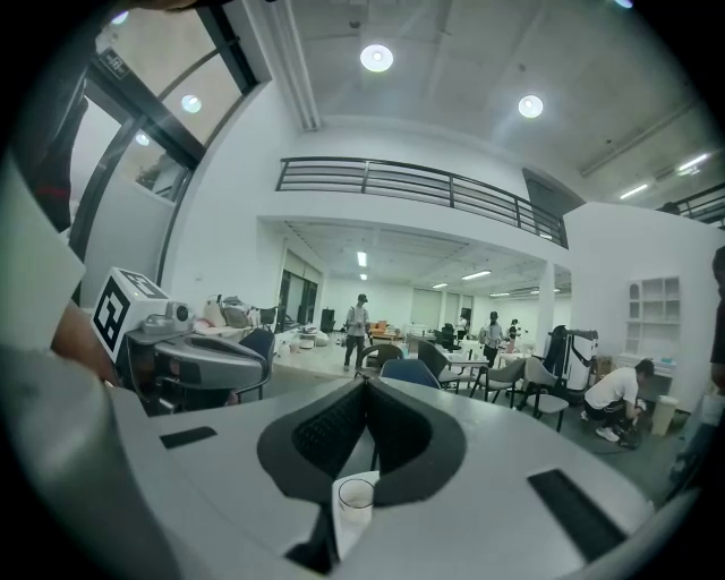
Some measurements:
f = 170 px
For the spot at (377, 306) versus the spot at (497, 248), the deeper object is the spot at (377, 306).
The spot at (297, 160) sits 3.0 m from the camera.
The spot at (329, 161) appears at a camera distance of 3.0 m.
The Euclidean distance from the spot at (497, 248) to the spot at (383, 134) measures 3.6 m.
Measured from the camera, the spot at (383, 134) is 3.2 m away.
